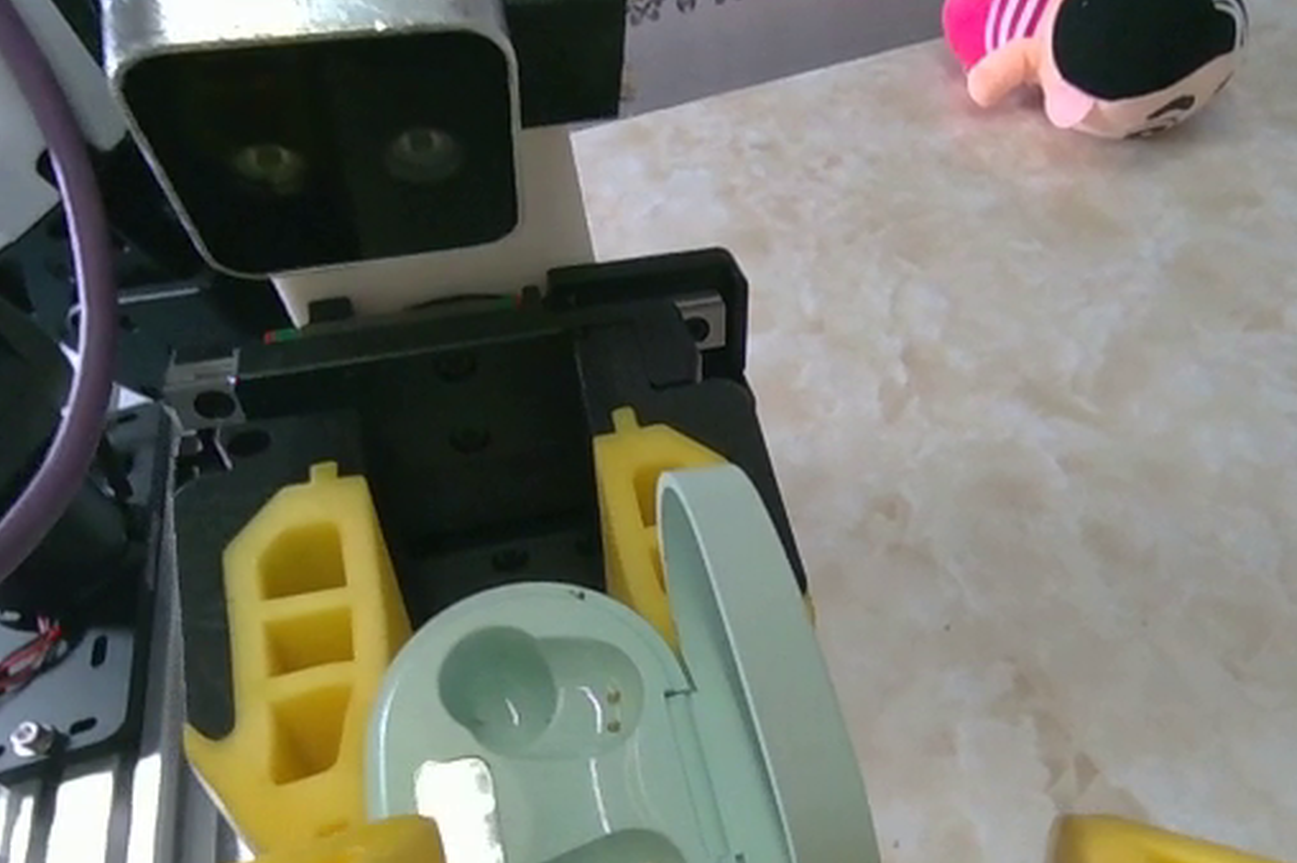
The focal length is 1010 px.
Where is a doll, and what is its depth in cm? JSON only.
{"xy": [1129, 44], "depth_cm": 52.6}
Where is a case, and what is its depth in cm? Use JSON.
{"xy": [619, 790], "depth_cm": 11.9}
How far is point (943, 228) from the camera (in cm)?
54.9
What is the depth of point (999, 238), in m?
0.538
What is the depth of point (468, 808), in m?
0.115
